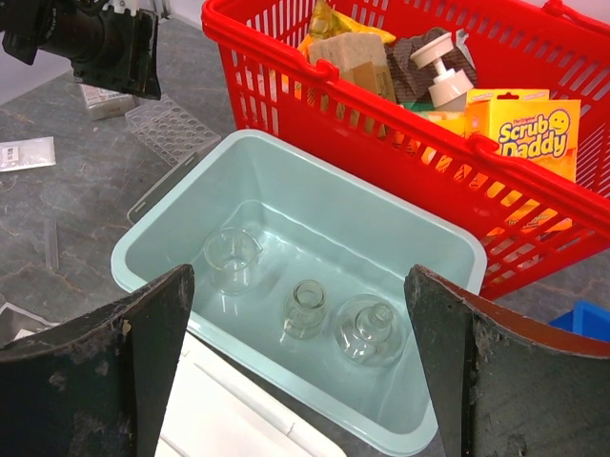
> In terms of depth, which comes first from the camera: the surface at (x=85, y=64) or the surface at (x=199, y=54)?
surface at (x=85, y=64)
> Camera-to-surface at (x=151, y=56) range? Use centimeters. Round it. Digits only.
45
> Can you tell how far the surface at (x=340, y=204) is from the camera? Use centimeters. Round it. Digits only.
41
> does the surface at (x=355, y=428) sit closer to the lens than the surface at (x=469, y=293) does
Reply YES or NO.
NO
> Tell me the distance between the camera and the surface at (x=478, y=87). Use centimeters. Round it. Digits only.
55
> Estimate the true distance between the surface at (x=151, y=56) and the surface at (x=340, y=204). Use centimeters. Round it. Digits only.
29
